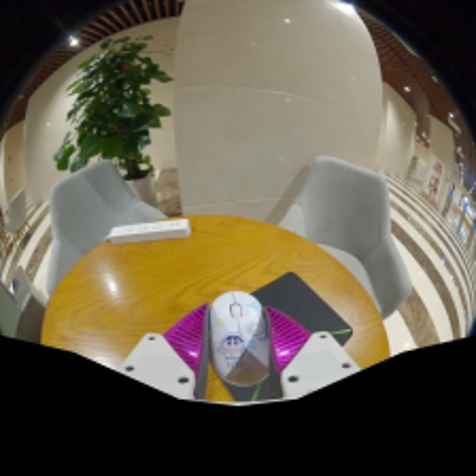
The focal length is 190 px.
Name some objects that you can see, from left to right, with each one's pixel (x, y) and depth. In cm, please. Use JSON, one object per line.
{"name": "white power strip", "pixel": [162, 230], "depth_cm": 45.4}
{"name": "black mouse pad", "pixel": [287, 294], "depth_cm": 34.9}
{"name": "gray chair", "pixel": [341, 207], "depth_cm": 88.0}

